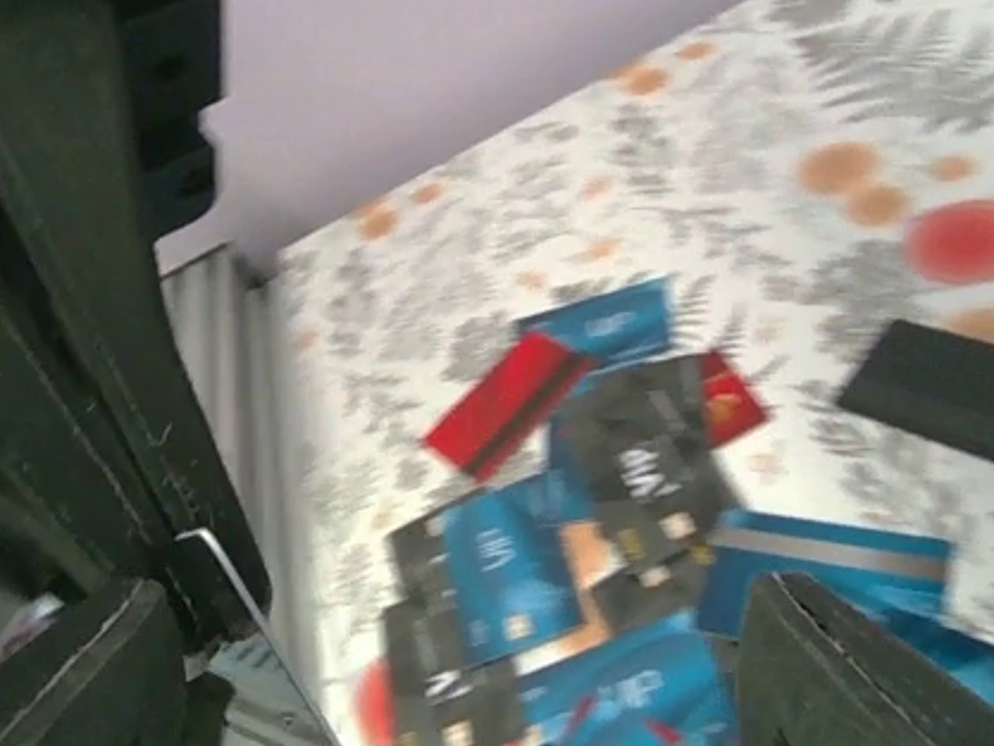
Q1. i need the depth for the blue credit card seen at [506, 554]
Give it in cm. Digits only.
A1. 44.9

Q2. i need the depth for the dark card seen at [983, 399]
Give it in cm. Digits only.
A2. 40.1

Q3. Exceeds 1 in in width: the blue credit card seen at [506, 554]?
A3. Yes.

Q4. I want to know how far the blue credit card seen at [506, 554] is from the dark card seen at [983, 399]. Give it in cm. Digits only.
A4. 20.5

